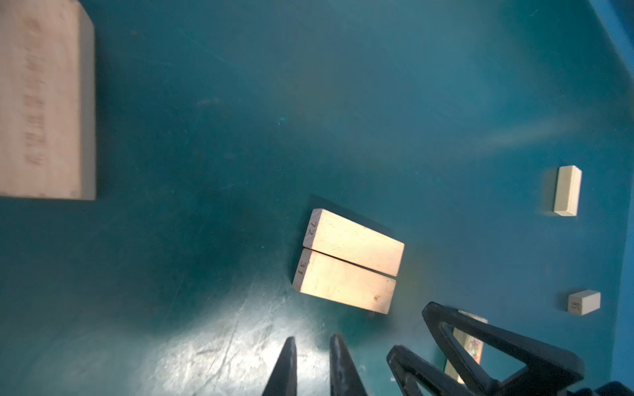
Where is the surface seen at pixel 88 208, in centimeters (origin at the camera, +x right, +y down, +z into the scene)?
(-10.3, -0.5, 10.2)

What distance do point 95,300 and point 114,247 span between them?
2.4 cm

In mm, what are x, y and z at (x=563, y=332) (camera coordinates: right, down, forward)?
(374, 157, 328)

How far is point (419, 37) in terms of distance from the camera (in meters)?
0.188

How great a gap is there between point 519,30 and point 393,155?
241 mm

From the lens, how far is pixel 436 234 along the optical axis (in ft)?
0.670

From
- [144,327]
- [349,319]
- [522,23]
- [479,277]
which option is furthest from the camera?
[522,23]

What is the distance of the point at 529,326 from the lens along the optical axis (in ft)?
0.931

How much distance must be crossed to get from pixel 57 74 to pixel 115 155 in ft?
0.104

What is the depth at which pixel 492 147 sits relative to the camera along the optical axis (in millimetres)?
238

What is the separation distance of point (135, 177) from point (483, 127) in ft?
0.983

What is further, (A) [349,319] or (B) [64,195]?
(A) [349,319]

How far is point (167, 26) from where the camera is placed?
113mm

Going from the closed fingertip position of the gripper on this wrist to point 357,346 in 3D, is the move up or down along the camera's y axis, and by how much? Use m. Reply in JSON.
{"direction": "down", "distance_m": 0.041}

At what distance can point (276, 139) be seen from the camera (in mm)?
139

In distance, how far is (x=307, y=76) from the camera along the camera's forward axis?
0.481 feet

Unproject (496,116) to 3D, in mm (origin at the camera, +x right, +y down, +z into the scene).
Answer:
(200, -102, 240)

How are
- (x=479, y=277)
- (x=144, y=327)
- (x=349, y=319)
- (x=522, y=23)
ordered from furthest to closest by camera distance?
(x=522, y=23)
(x=479, y=277)
(x=349, y=319)
(x=144, y=327)

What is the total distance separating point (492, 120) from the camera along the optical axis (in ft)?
0.775

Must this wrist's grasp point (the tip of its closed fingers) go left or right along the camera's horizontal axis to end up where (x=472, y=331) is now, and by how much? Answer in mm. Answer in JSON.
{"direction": "right", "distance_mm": 99}

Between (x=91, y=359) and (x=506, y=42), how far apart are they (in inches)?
16.65

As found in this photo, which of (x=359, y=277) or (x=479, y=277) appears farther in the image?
(x=479, y=277)

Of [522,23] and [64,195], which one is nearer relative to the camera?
[64,195]

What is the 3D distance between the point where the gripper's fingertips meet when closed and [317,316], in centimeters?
6.2

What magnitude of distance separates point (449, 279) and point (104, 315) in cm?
25.6

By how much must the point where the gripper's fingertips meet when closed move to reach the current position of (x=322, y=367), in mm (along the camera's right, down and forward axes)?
(8, 48, 63)

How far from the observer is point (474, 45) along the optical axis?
22.0 centimetres
